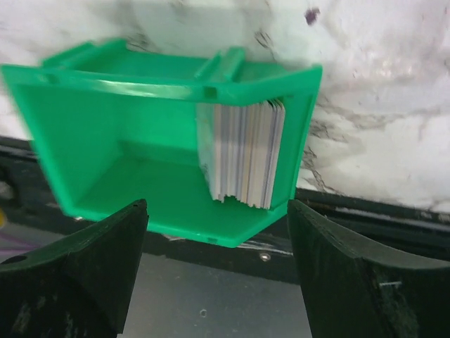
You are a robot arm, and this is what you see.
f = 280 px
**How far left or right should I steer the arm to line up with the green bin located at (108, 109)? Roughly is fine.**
left 10 centimeters

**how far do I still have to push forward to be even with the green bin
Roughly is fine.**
12 centimeters

